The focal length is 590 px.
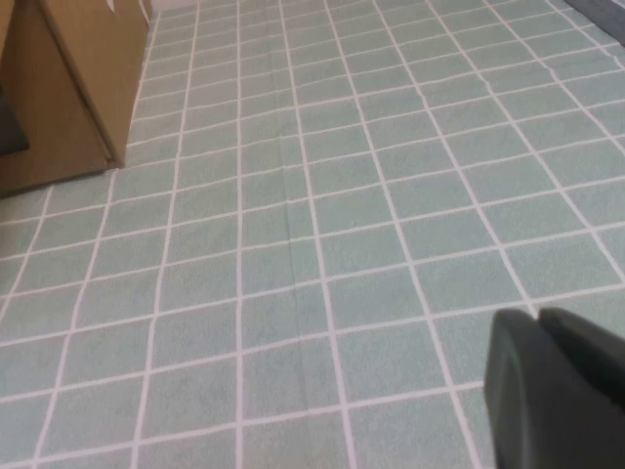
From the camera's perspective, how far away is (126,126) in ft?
1.620

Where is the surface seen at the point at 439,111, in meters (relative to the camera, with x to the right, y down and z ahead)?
(0.100, -0.100, 0.435)

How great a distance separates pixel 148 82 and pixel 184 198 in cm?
21.1

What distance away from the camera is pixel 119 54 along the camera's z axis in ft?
1.716

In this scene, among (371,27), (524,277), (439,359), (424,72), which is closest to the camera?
(439,359)

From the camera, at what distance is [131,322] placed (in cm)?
32.8

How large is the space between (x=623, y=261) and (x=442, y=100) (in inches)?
7.80

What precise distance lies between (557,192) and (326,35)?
1.032 ft

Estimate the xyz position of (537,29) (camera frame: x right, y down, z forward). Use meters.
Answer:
(0.198, -0.185, 0.504)

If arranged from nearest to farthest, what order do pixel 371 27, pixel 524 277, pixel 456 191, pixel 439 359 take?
pixel 439 359 < pixel 524 277 < pixel 456 191 < pixel 371 27

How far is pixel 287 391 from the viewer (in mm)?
275

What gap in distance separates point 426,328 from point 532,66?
274 millimetres

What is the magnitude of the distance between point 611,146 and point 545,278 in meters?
0.126

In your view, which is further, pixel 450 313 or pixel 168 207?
pixel 168 207

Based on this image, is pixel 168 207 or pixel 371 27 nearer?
pixel 168 207

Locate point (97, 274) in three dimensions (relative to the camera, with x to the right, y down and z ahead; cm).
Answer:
(-12.7, 1.6, 36.5)

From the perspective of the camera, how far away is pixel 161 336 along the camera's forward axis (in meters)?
0.316

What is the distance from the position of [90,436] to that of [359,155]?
0.245 meters

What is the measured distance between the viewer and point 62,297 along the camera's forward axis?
1.165 ft

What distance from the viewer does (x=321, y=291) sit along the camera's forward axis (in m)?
0.318

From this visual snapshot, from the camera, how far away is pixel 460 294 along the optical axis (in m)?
0.300

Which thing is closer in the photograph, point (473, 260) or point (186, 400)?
point (186, 400)

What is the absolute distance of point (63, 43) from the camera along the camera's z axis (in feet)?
1.301
